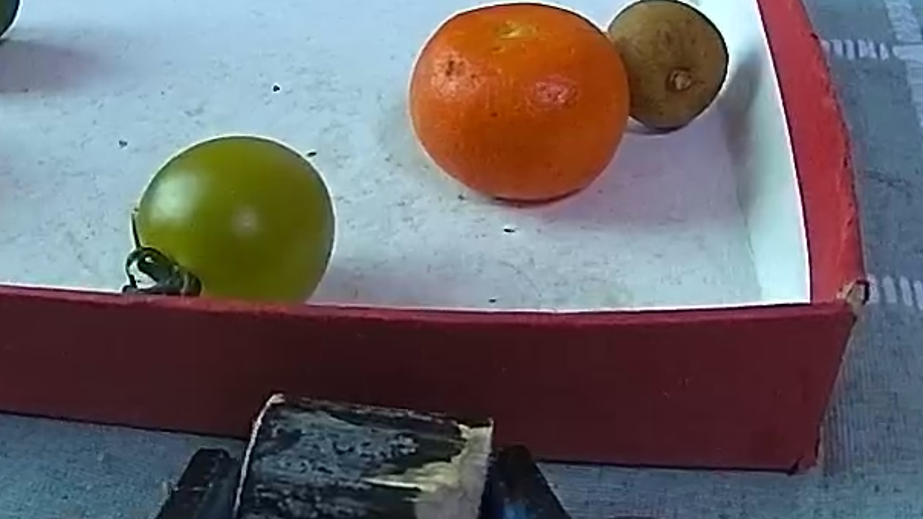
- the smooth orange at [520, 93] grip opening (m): 0.044
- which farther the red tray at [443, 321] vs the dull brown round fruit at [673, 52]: dull brown round fruit
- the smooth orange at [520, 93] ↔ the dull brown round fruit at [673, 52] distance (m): 0.045
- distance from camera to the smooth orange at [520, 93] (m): 0.219
